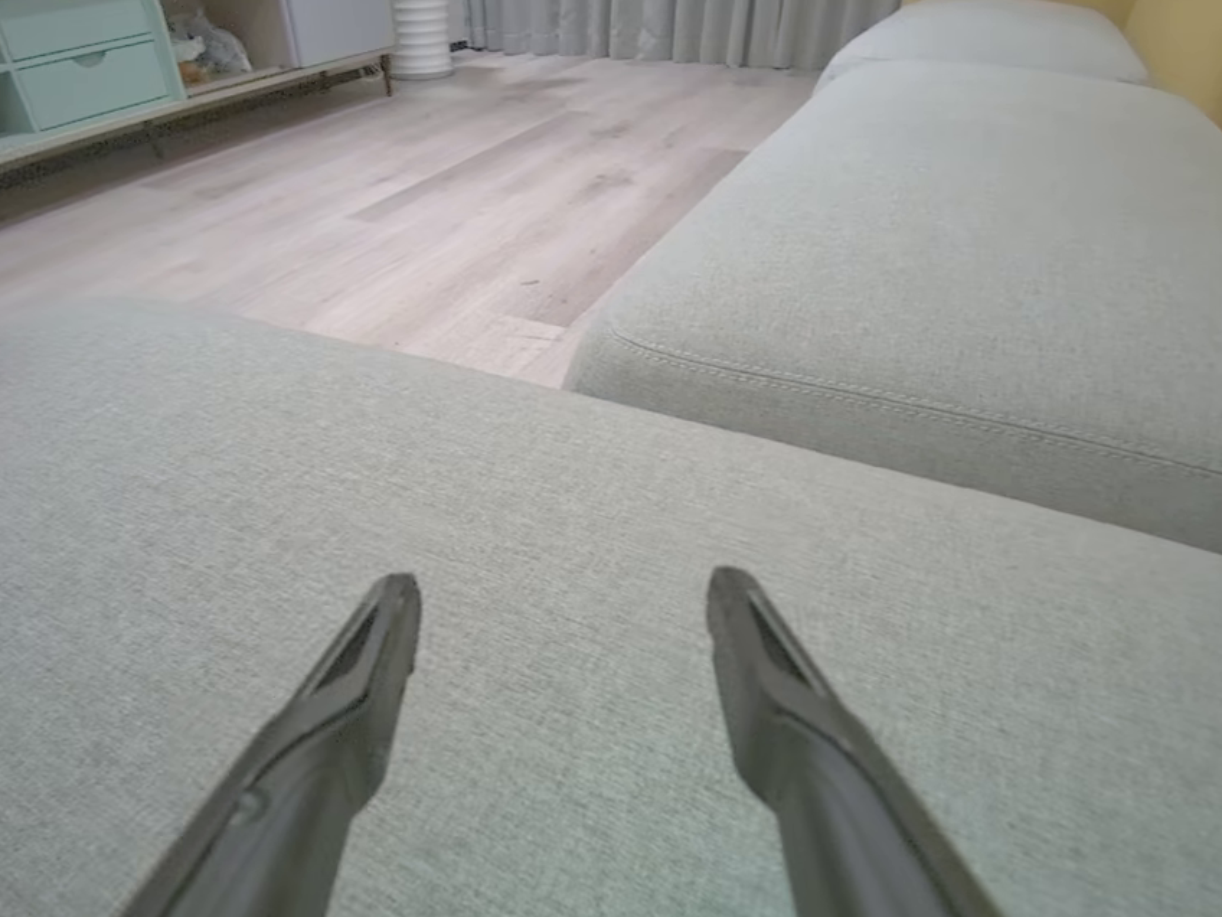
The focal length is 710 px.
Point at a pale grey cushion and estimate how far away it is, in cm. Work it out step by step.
Position in the image: (984, 29)
Edge pixels: (848, 44), (1124, 37)
Size in pixels = √((1124 − 848)² + (44 − 37)²) = 276 px
Physical size ≈ 55.7 cm
Depth = focal length × physical size ÷ size in pixels = 710 × 55.7 ÷ 276 = 143.3 cm
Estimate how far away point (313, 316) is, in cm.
127.0
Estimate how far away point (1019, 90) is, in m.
0.917
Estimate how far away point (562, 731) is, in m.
0.191
